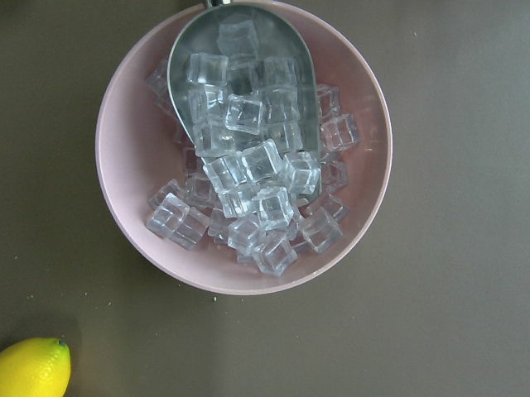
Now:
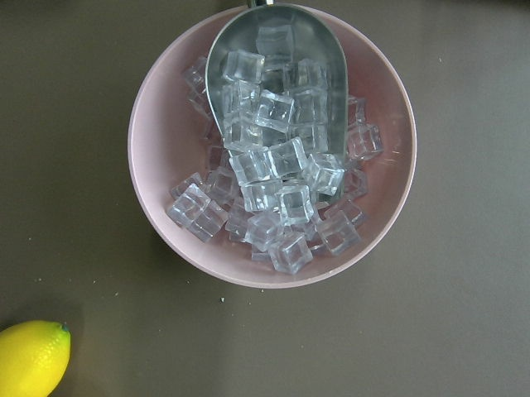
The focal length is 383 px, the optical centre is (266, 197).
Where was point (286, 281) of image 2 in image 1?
[272, 285]
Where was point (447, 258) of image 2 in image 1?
[434, 237]
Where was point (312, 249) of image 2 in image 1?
[296, 247]
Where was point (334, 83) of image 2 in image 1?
[303, 78]
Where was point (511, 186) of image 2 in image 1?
[494, 159]
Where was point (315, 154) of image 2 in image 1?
[289, 153]
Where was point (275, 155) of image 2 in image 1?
[249, 160]
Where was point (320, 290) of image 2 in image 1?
[310, 281]
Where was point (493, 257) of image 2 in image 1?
[480, 232]
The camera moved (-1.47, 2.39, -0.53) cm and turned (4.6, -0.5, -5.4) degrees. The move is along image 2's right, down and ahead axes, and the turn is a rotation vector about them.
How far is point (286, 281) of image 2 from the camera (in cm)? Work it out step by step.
In image 1: (272, 285)
Lens distortion: small
With the camera's turn undone = (272, 285) rotated by (-4.6, 0.5, 5.4) degrees = (266, 318)
Parallax in y = 318 - 281 = 37 px
Pixels from centre = 318 - 197 = 121 px
Depth = (focal length * move down - pixels from centre * move ahead) / parallax = (383 * 2.39 - 121 * (-0.53)) / 37 = (915.37 - (-64.13)) / 37 = 979.5 / 37 = 26.5 cm
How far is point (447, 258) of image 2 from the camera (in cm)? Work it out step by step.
In image 1: (434, 237)
Lens distortion: small
With the camera's turn undone = (434, 237) rotated by (-4.6, 0.5, 5.4) degrees = (434, 285)
Parallax in y = 285 - 258 = 27 px
Pixels from centre = 285 - 197 = 88 px
Depth = (focal length * move down - pixels from centre * move ahead) / parallax = (383 * 2.39 - 88 * (-0.53)) / 27 = (915.37 - (-46.64)) / 27 = 962.01 / 27 = 35.6 cm
